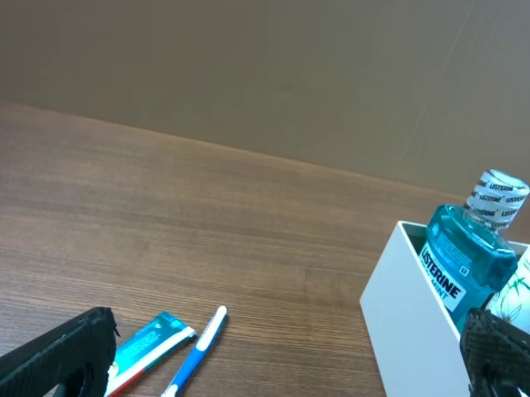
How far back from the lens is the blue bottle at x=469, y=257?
25.4cm
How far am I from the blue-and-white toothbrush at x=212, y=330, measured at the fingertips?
20.6cm
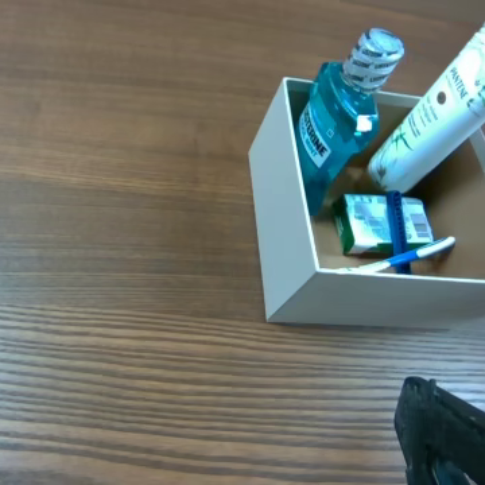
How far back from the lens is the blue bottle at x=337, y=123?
32.7cm
